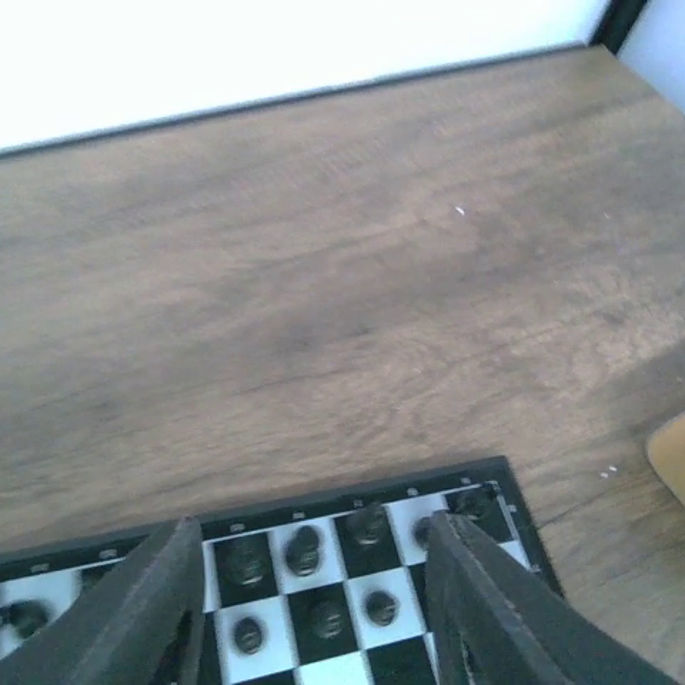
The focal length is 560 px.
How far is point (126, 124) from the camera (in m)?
0.49
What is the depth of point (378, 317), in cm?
38.6
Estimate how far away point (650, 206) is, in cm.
47.9
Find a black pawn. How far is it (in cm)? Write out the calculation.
Position in the image: (303, 557)
Opposite edges: (302, 525), (302, 575)
Size in pixels = 575 - 525 = 50 px
Physical size ≈ 2.4 cm
Depth = focal length * physical size / size in pixels = 560 * 2.4 / 50 = 26.9 cm
